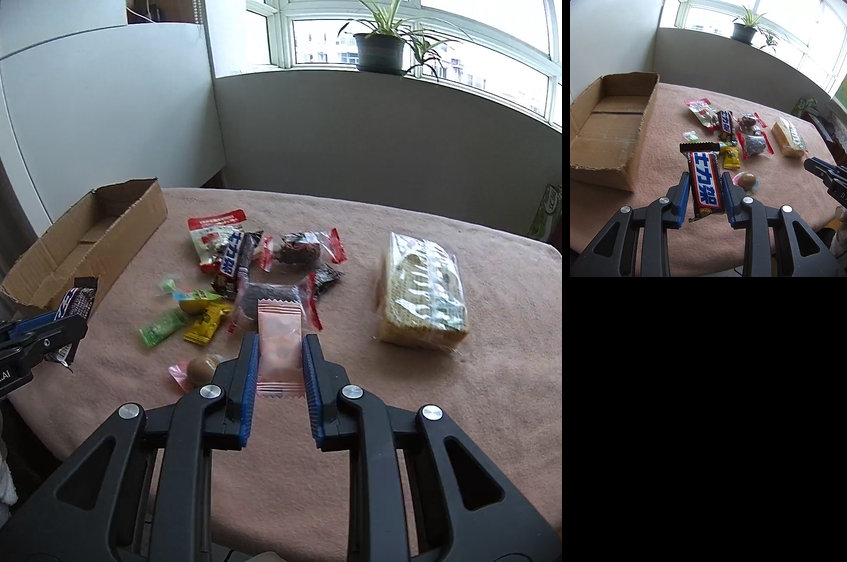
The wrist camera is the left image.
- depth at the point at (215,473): 141 mm
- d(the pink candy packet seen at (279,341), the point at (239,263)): 151 mm
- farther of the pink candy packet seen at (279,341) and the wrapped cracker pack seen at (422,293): The wrapped cracker pack
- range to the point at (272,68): 990 mm
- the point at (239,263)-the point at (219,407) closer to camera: The point at (219,407)
